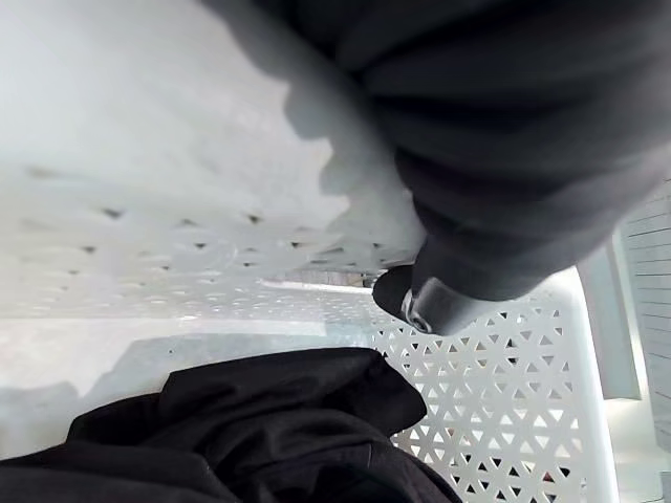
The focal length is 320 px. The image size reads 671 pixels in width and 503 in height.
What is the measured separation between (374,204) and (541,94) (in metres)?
0.035

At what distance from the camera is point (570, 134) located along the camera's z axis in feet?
0.142

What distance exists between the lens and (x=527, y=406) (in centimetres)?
19.1

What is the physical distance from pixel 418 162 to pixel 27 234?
7.6cm

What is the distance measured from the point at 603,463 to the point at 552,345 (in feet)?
0.203

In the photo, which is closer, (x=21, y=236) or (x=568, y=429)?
(x=21, y=236)

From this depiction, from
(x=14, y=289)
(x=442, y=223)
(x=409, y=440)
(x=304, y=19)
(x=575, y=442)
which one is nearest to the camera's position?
(x=304, y=19)

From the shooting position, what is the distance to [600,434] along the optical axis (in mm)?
167

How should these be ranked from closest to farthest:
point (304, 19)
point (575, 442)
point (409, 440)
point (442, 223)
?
1. point (304, 19)
2. point (442, 223)
3. point (575, 442)
4. point (409, 440)

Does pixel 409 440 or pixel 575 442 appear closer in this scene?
pixel 575 442

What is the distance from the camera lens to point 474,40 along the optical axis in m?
0.039

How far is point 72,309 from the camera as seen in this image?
144mm

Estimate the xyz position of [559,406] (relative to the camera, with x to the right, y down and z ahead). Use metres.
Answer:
(0.122, 0.082, 0.180)

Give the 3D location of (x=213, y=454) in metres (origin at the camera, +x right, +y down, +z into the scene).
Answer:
(-0.059, 0.086, 0.143)

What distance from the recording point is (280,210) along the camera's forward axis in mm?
63

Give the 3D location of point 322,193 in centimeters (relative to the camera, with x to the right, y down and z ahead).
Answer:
(-0.4, -1.4, 6.2)

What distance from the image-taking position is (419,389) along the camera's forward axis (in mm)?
238

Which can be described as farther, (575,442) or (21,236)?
(575,442)

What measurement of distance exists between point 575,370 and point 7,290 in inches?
9.98

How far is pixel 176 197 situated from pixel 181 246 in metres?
0.023

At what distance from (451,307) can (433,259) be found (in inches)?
0.63

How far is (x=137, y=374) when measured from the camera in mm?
184

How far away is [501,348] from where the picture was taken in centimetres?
20.4
